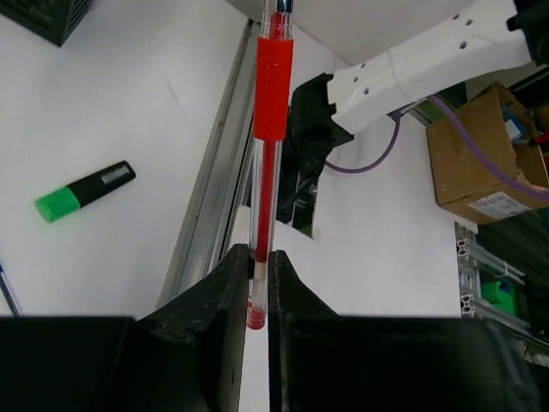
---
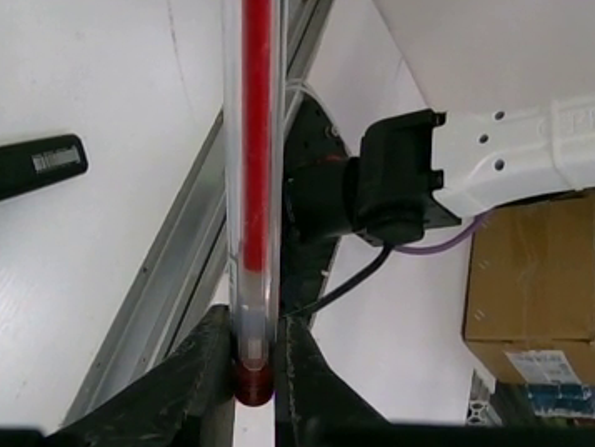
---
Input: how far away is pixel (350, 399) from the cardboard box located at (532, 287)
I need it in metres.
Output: 0.805 meters.
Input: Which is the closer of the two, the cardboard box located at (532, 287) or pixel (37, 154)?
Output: Pixel (37, 154).
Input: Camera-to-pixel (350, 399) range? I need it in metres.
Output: 0.093 meters.
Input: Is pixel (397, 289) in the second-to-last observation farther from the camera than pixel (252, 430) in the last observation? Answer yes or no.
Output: Yes.
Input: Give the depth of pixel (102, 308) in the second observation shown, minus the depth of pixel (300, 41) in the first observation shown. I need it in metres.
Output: -0.316 meters.
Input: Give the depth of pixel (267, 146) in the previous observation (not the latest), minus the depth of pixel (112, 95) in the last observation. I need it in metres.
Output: -0.293 meters.
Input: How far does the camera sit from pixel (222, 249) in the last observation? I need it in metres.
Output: 0.477 meters.
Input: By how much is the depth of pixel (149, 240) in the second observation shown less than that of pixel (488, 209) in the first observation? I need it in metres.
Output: 0.364 meters.
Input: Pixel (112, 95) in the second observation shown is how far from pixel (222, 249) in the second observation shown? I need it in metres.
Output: 0.133 meters.
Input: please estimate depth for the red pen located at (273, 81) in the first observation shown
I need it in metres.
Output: 0.110 meters.
